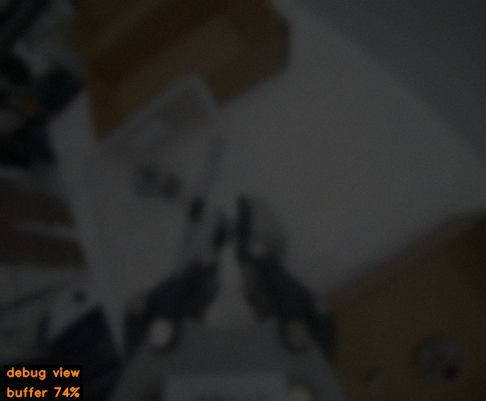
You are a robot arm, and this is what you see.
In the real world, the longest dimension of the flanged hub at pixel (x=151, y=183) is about 7.2 cm.
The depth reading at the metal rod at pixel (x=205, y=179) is 28.0 cm.
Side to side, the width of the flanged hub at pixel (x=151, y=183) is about 5.1 cm.
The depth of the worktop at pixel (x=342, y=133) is 24.4 cm.
